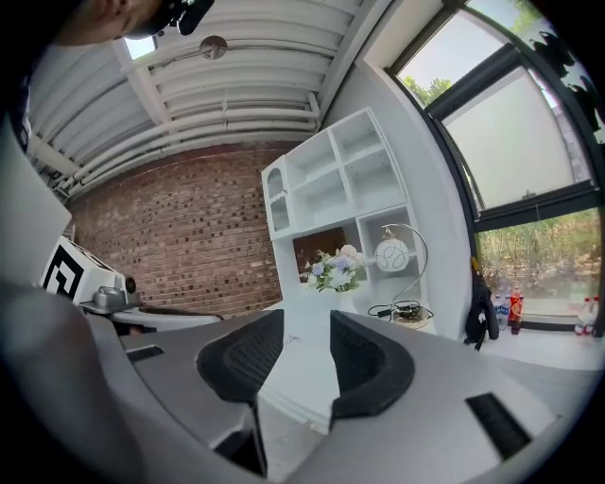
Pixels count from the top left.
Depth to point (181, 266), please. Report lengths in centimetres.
It's roughly 114.5cm from the lens.

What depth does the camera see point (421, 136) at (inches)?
Point (421, 136) sits about 23.1in away.

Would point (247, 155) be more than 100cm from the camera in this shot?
Yes.

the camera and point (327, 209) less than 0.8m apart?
No.

